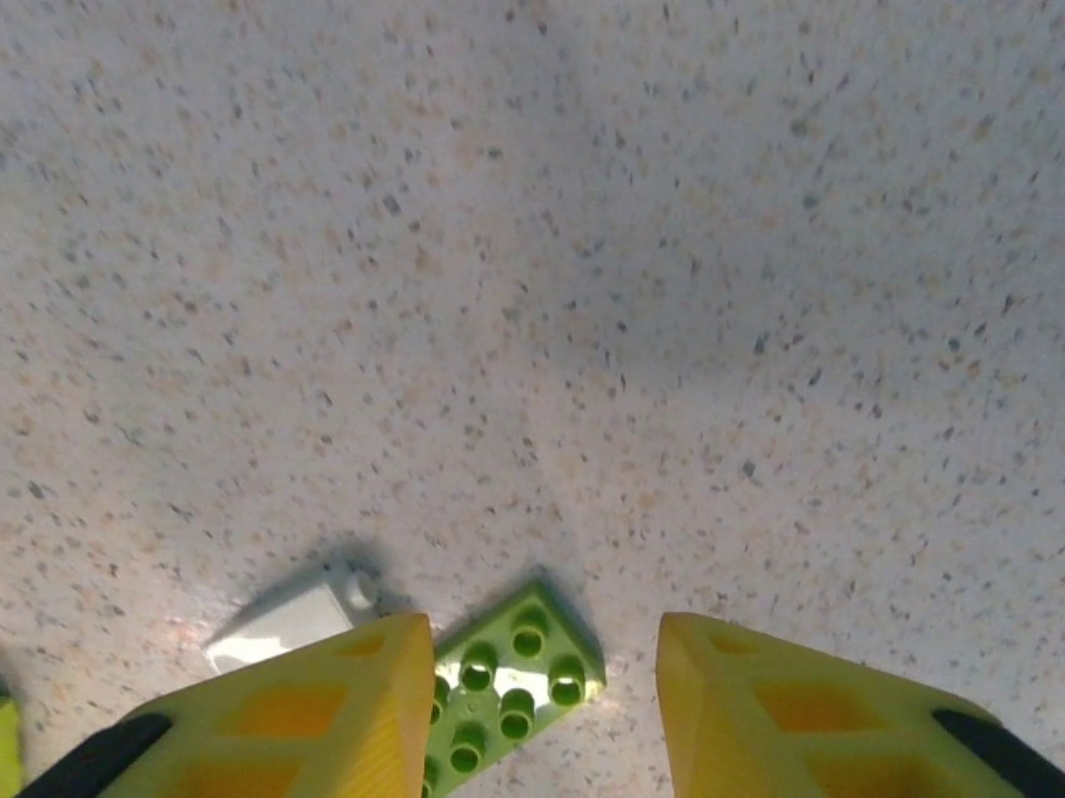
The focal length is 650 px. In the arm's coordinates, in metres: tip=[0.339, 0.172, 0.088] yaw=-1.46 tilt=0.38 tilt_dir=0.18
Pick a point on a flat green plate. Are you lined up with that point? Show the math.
Flat green plate: pixel (518, 674)
Where the gripper would land: (550, 515)
Offset right in the image ≈ -0.008 m
Offset up in the image ≈ -0.039 m
Image right, in the arm's axes = (cos(yaw), sin(yaw)) = (cos(-1.46), sin(-1.46)) = (0.111, -0.994)
Image up, in the arm's axes = (-sin(yaw), cos(yaw)) = (0.994, 0.111)
Move = offset right * image right + offset up * image up = -0.008 * (0.111, -0.994) + (-0.039) * (0.994, 0.111) = (-0.040, 0.004) m
Goal = tip + move = (0.339, 0.172) + (-0.040, 0.004) = (0.299, 0.176) m
Distance to move = sqrt((-0.040)^2 + 0.004^2) = 0.040 m
Lined up (within 0.02 m)? 0.040 >= 0.02, so no
